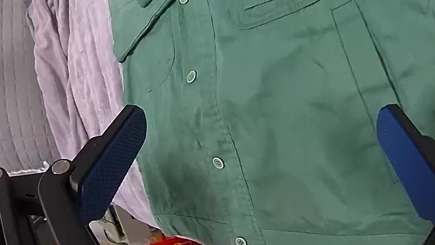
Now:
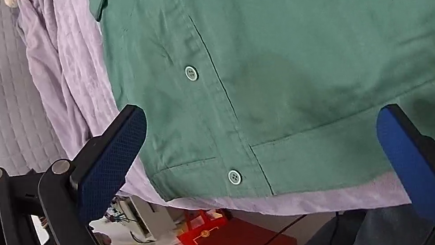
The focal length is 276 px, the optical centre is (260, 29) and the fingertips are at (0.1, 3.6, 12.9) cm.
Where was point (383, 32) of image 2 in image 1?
[378, 204]
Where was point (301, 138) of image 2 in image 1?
[302, 236]
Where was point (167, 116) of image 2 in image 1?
[186, 181]
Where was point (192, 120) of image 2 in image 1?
[211, 193]
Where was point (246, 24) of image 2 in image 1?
[278, 154]
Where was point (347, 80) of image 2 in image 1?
[346, 218]
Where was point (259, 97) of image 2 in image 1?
[274, 200]
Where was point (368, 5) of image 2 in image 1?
[374, 185]
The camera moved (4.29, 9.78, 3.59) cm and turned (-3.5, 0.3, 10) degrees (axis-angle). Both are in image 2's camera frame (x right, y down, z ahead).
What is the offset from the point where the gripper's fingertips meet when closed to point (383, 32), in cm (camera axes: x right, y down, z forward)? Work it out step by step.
In image 1: (378, 204)
Lens distortion: too large to triangulate
Depth ≈ 13.0 cm
Right of the camera ≈ 6.2 cm
Down from the camera ≈ 0.2 cm
From the fingertips = (right, down, depth) − fingertips = (6.2, 0.2, 13.0) − (0.1, 3.6, 12.9) = (6.1, -3.4, 0.1) cm
If I closed now, would that point be between the fingertips? no
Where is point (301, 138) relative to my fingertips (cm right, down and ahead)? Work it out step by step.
In image 1: (302, 236)
Lens distortion: too large to triangulate
Depth ≈ 18.2 cm
Right of the camera ≈ 2.9 cm
Down from the camera ≈ 7.7 cm
From the fingertips = (right, down, depth) − fingertips = (2.9, 7.7, 18.2) − (0.1, 3.6, 12.9) = (2.8, 4.1, 5.3) cm
If I closed now, would that point be between the fingertips? no
